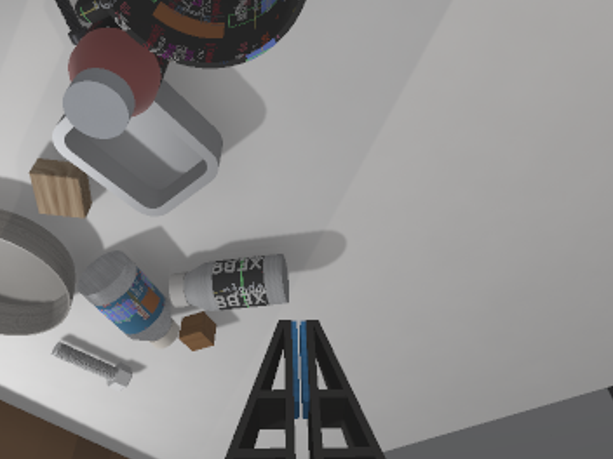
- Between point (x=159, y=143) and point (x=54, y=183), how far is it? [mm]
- Roughly 84 mm.
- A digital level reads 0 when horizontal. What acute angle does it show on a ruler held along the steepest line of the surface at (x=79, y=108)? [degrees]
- Roughly 0 degrees.
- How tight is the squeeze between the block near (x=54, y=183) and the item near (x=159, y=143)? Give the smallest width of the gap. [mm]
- Roughly 17 mm.
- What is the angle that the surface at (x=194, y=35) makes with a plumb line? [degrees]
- Roughly 4 degrees.
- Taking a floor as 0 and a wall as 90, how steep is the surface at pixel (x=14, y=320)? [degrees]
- Roughly 82 degrees.
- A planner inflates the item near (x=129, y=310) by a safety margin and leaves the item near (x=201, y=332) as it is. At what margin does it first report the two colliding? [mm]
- Roughly 7 mm.
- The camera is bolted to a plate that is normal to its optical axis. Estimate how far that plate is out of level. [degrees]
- Roughly 42 degrees.
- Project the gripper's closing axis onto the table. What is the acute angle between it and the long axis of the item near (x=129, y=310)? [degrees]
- Roughly 66 degrees.
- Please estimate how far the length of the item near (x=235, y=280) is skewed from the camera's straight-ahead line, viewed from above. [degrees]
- Roughly 83 degrees.
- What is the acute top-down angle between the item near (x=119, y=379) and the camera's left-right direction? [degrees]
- Roughly 47 degrees.
